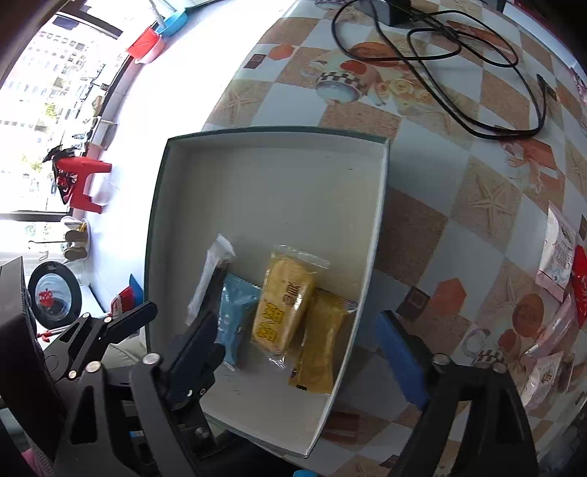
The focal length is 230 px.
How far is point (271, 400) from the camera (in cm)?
19.5
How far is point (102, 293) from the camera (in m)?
1.432
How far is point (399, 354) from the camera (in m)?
0.088
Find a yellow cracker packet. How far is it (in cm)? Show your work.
Pixel: (284, 304)
Edge pixels: (261, 293), (303, 313)
Size in the image = sqrt((303 - 261)^2 + (313 - 293)^2) = 47 px
Real size: about 3.6 cm
Depth = focal length * real size / size in the image = 230 * 3.6 / 47 = 17.6 cm
